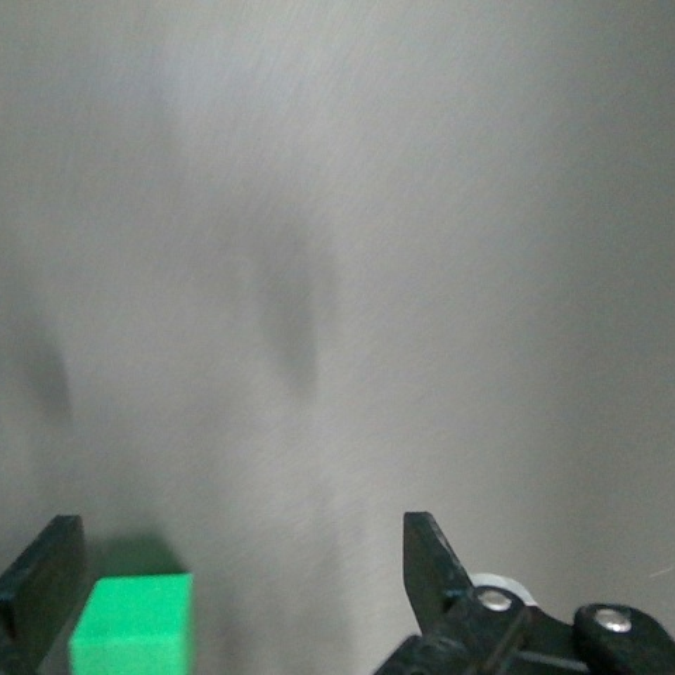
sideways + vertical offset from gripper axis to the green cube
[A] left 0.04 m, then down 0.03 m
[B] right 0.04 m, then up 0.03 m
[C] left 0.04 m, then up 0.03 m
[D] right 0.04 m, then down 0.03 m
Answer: [A] left 0.04 m, then down 0.03 m
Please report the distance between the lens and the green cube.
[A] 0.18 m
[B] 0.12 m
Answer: [A] 0.18 m
